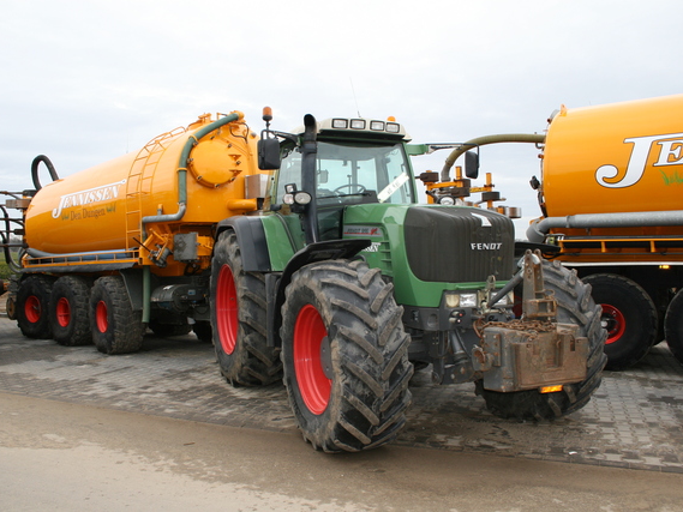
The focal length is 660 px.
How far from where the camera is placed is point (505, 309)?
5.59 meters

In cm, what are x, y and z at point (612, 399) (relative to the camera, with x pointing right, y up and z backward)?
(280, -149, -683)

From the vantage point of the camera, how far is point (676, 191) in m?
7.99

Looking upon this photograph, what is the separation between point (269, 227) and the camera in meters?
7.08

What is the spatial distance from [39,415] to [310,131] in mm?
3893

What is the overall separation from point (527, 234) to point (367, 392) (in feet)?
18.9

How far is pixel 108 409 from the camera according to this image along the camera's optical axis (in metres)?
6.85

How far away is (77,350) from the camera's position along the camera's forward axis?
11.1 metres

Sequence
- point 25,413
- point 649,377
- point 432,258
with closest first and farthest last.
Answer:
point 432,258 < point 25,413 < point 649,377

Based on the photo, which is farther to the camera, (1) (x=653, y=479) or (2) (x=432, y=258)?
(2) (x=432, y=258)

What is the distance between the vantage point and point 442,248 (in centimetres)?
545

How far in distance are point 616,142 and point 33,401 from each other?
24.9 feet

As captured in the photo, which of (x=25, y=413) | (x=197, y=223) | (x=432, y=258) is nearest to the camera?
(x=432, y=258)

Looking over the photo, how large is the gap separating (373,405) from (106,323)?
734cm

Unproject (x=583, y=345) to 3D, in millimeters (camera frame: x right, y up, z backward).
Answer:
(1754, -651, -4786)

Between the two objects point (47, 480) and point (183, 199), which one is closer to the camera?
point (47, 480)

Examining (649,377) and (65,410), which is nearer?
(65,410)

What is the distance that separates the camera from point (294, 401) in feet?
18.3

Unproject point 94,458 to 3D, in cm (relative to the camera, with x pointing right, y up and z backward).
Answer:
(-194, -159, -513)

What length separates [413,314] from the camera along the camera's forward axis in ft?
17.9

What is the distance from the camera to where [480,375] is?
5.06 meters

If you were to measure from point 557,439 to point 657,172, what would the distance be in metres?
4.16

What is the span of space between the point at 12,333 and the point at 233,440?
33.3 feet
